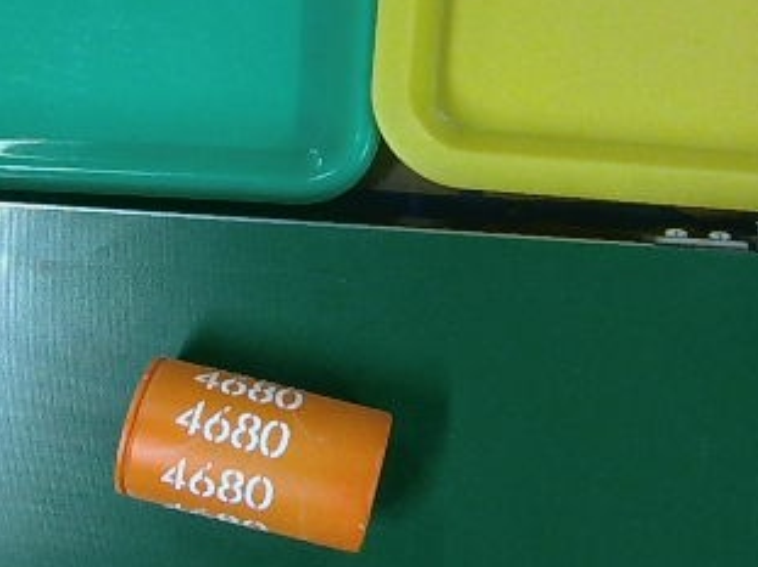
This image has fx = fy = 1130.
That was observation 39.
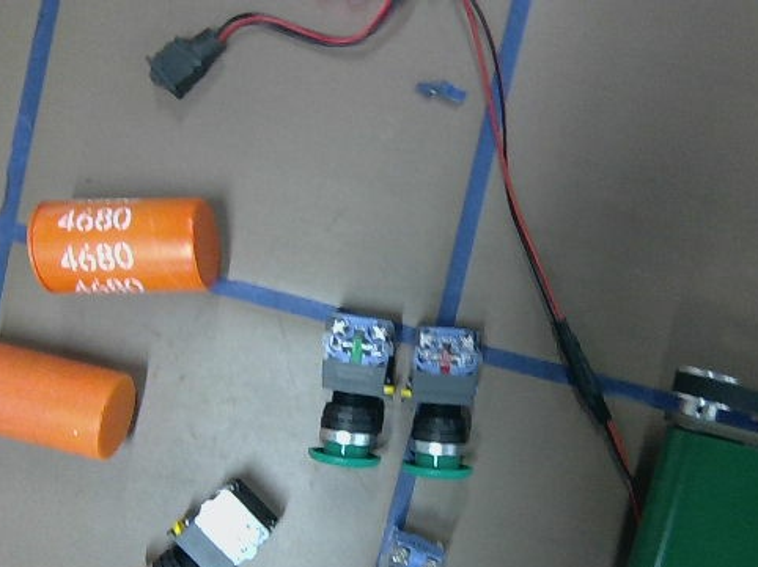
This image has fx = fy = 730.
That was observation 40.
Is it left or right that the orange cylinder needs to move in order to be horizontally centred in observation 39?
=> right
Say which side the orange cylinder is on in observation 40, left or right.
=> left
